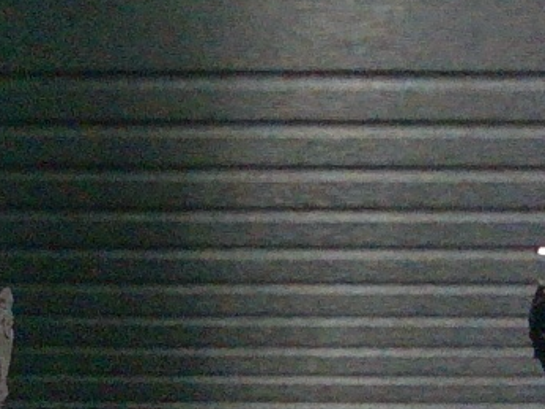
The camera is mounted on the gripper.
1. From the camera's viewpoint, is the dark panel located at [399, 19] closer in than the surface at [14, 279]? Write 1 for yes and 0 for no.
1
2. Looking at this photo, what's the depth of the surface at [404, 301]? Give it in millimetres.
~339 millimetres
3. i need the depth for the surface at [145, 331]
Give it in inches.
~13.3 inches
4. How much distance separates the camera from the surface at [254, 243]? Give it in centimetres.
~31.2 centimetres
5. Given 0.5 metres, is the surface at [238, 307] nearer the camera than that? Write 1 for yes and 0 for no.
1
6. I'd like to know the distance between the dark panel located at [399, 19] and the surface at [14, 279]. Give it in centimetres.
~22.3 centimetres
